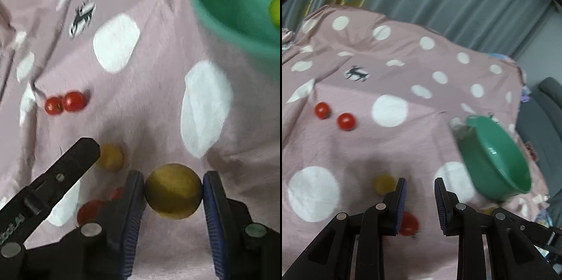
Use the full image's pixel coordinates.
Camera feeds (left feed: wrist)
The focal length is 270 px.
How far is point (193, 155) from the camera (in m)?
0.199
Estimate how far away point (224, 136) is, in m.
0.159
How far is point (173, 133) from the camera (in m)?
0.221
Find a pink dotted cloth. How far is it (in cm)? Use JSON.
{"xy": [261, 140], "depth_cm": 15.1}
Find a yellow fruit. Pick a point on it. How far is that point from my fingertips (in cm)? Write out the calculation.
Where the fingertips would meet: pixel (178, 185), depth ≈ 12.9 cm
Yellow fruit: pixel (171, 191), depth ≈ 11.1 cm
Forward = object depth − fingertip depth = 11.1 − 12.9 = -1.8 cm
Right of the fingertips ≈ -0.3 cm
Down from the fingertips ≈ -0.3 cm
Total distance = √(forward² + right² + down²) = √((-1.8)² + (-0.3)² + (-0.3)²) = 1.8 cm
